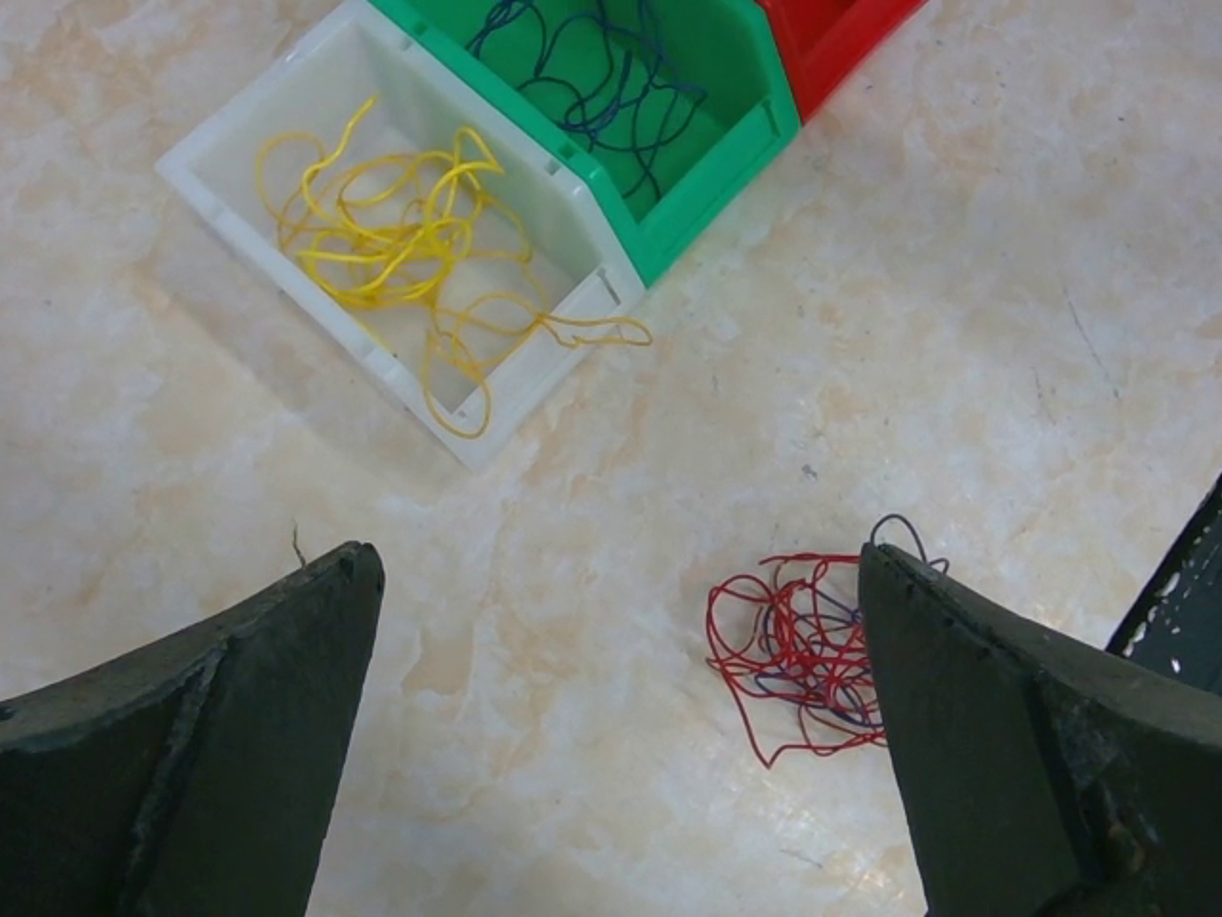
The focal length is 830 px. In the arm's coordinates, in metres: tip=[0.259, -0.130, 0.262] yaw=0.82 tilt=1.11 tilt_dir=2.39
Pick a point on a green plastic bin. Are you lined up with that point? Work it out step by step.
Green plastic bin: pixel (718, 48)
Going straight down, the gripper lands at: (622, 627)
Offset right in the image ≈ 0.048 m
Offset up in the image ≈ 0.275 m
Image right, in the arm's axes = (cos(yaw), sin(yaw)) = (cos(0.82), sin(0.82)) = (0.682, 0.731)
Image up, in the arm's axes = (-sin(yaw), cos(yaw)) = (-0.731, 0.682)
Move = offset right · image right + offset up · image up = 0.048 · (0.682, 0.731) + 0.275 · (-0.731, 0.682) = (-0.168, 0.223) m
Target = tip + move = (0.259, -0.130) + (-0.168, 0.223) = (0.091, 0.093) m
Length of the move = √((-0.168)² + 0.223²) = 0.279 m
Lined up (within 0.02 m)? 0.279 ≥ 0.02, so no
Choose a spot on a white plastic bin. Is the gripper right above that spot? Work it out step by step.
White plastic bin: pixel (358, 58)
Going straight down, the gripper lands at: (622, 627)
Offset right in the image ≈ -0.121 m
Offset up in the image ≈ 0.253 m
Image right, in the arm's axes = (cos(yaw), sin(yaw)) = (cos(0.82), sin(0.82)) = (0.682, 0.731)
Image up, in the arm's axes = (-sin(yaw), cos(yaw)) = (-0.731, 0.682)
Move = offset right · image right + offset up · image up = -0.121 · (0.682, 0.731) + 0.253 · (-0.731, 0.682) = (-0.267, 0.084) m
Target = tip + move = (0.259, -0.130) + (-0.267, 0.084) = (-0.008, -0.046) m
Length of the move = √((-0.267)² + 0.084²) = 0.280 m
Lined up (within 0.02 m)? 0.280 ≥ 0.02, so no
